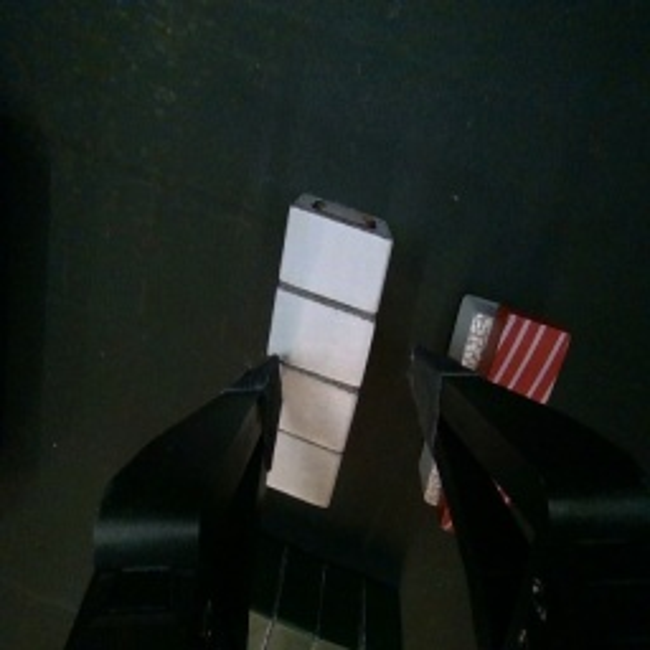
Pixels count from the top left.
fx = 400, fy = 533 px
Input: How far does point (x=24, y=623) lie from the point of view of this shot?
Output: around 0.246 meters
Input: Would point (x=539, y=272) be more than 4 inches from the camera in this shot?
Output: yes
